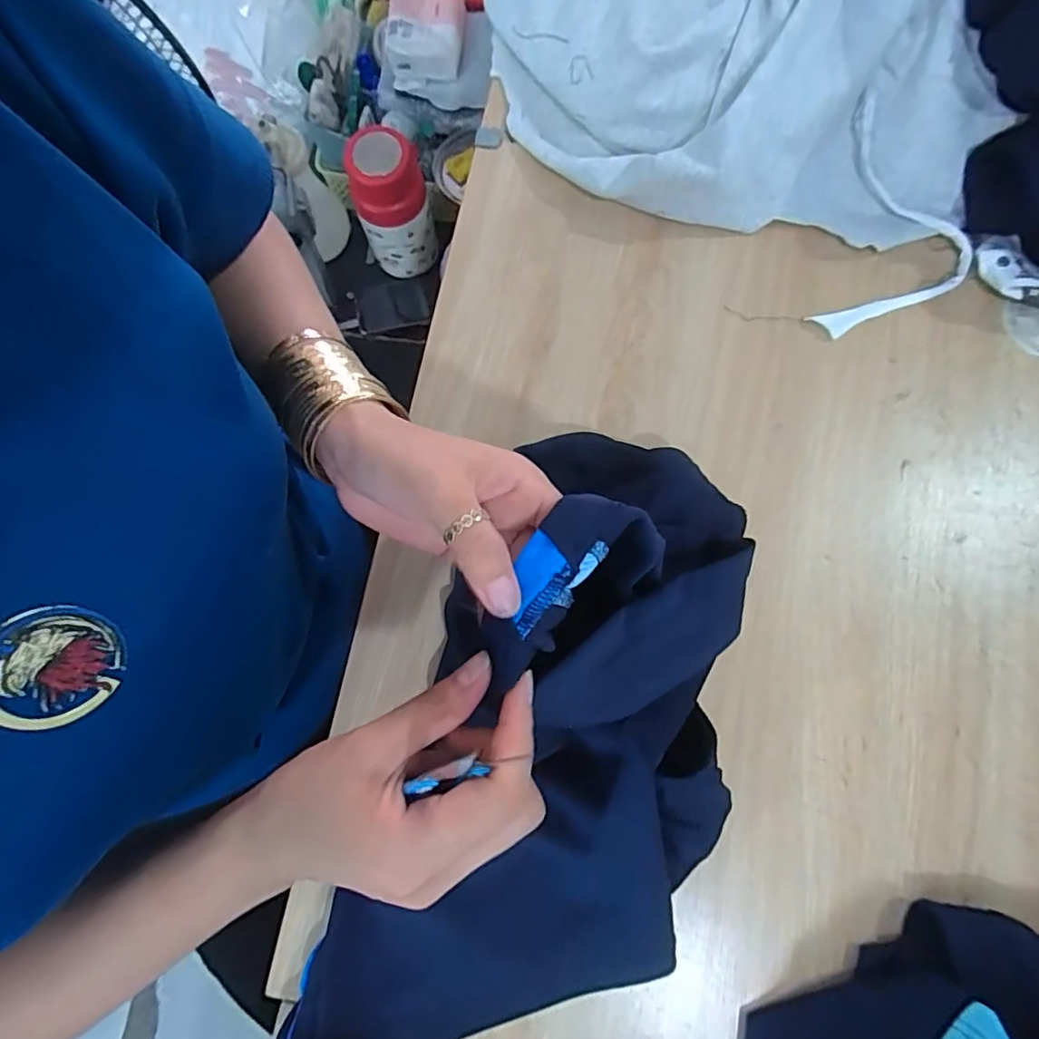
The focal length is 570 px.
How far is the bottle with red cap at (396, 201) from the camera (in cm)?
78.3
